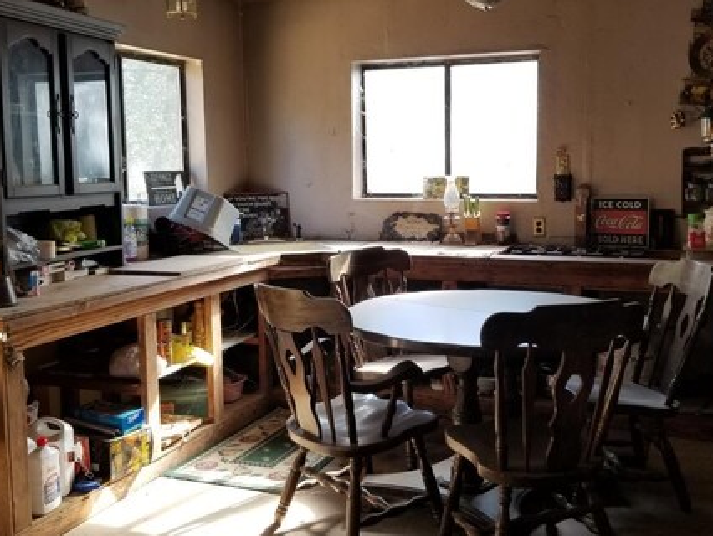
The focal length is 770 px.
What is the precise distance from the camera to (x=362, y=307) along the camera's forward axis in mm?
3155

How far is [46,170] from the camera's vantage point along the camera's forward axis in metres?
3.16

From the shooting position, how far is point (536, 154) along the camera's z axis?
4515 mm

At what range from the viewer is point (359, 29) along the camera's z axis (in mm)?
4802

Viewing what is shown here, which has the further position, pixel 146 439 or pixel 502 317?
pixel 146 439

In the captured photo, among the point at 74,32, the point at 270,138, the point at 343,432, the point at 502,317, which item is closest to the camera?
the point at 502,317

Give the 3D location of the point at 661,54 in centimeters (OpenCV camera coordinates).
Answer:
(169, -118, 416)

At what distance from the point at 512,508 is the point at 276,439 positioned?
55.1 inches

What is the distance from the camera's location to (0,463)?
266 centimetres

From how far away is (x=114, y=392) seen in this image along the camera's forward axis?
3.52 meters

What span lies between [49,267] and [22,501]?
0.95 meters

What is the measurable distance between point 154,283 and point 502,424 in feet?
5.42

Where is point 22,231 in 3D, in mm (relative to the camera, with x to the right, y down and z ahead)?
(-1413, -154, 3281)

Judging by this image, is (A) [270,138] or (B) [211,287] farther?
(A) [270,138]

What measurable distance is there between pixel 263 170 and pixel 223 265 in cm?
151

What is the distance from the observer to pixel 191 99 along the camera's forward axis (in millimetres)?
4694

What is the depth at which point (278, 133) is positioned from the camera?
200 inches

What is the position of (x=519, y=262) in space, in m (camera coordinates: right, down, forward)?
(0.85, -0.03, 3.95)

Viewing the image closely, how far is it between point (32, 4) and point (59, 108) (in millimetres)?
424

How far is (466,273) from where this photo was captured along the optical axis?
4.09m

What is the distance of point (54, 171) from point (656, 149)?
3.12 meters

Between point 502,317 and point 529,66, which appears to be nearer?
point 502,317

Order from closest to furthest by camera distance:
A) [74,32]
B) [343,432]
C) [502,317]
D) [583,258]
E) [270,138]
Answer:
[502,317], [343,432], [74,32], [583,258], [270,138]
